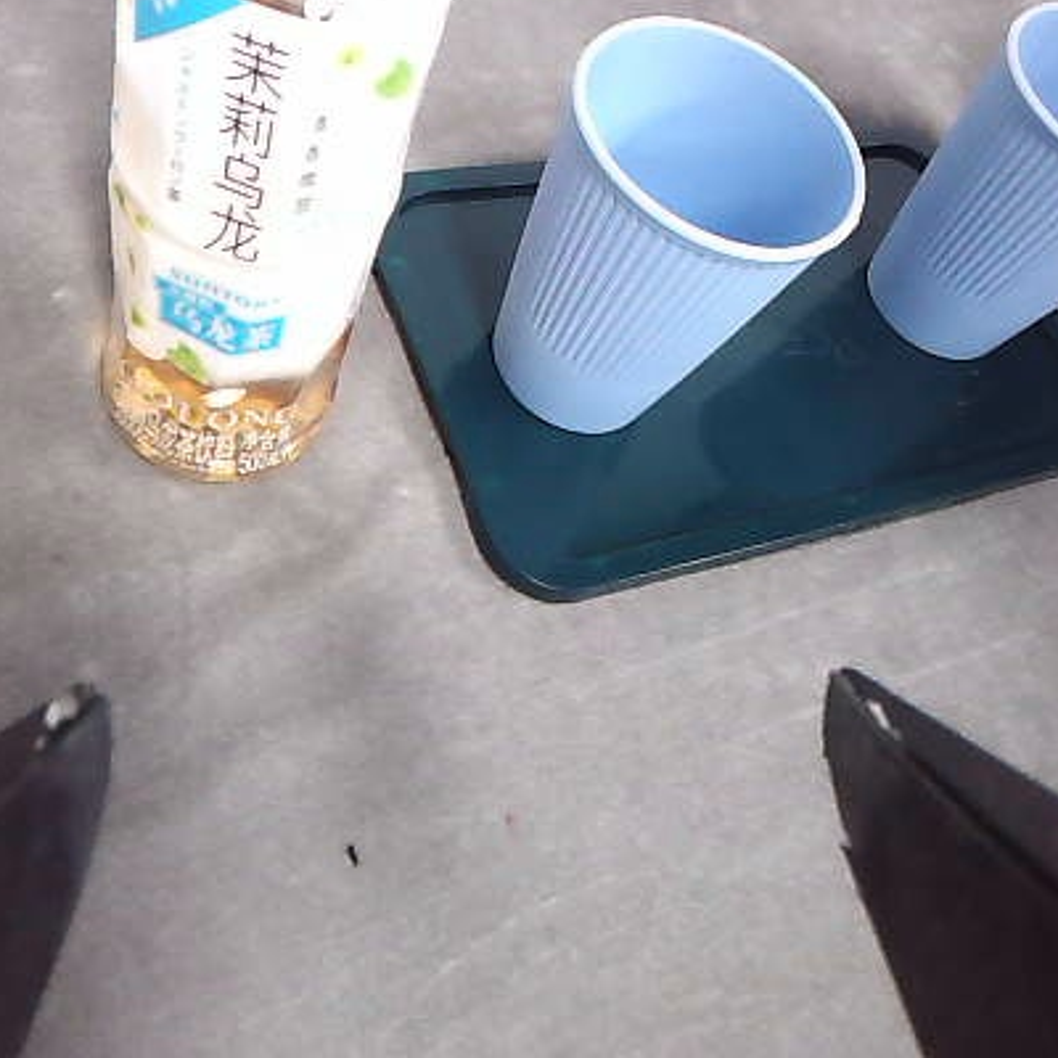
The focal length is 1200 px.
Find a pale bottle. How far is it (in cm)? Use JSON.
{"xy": [263, 130], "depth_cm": 23.3}
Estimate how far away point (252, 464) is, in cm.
34.4
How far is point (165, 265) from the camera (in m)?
0.273
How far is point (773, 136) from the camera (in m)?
0.354
